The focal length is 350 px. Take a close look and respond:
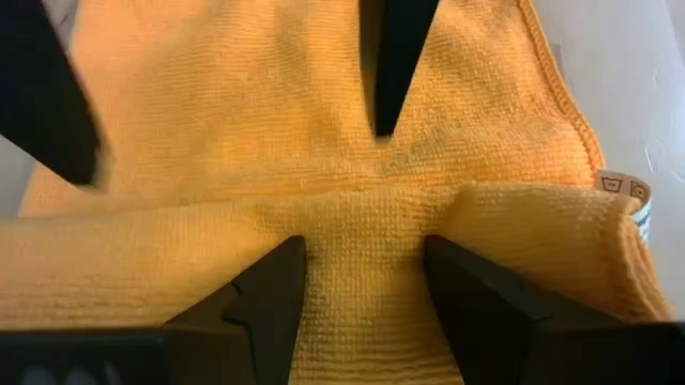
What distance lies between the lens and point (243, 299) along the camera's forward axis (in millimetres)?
64

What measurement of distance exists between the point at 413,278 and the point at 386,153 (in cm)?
4.4

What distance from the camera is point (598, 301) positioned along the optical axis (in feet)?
0.25

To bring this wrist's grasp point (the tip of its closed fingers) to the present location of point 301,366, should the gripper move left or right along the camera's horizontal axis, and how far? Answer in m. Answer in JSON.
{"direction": "left", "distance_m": 0.022}

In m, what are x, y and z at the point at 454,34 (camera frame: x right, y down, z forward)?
(0.044, -0.063, 0.136)

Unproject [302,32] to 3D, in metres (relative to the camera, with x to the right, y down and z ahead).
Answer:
(-0.016, -0.067, 0.143)

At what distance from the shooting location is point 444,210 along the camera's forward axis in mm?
106

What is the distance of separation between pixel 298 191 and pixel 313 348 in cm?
4.9

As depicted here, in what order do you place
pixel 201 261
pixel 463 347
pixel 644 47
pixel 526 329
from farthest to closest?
pixel 644 47 → pixel 201 261 → pixel 463 347 → pixel 526 329

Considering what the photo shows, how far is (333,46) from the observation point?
13.9cm

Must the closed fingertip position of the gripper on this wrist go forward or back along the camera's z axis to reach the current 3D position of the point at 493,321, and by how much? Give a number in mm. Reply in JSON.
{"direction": "back", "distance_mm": 39}

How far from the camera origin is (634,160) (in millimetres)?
118

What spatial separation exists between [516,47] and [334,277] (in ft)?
0.37

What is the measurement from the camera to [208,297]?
0.215 feet

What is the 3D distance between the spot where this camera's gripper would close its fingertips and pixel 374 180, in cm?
2.4

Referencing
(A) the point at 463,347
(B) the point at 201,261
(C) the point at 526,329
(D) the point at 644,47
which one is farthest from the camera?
(D) the point at 644,47

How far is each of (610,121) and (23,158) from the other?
22.5 cm

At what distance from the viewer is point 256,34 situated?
0.15 metres

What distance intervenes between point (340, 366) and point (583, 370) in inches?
2.41

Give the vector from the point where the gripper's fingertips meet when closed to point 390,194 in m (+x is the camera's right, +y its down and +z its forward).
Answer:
(0.004, -0.018, -0.002)

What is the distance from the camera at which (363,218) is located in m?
0.10

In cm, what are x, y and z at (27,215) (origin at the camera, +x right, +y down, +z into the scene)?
(-11.2, 0.8, 12.2)

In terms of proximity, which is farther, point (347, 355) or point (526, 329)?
point (347, 355)

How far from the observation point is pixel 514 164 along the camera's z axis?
0.11 m

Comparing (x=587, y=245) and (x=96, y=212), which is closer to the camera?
(x=587, y=245)

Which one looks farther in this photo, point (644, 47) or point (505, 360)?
point (644, 47)

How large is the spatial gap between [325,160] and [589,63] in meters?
0.11
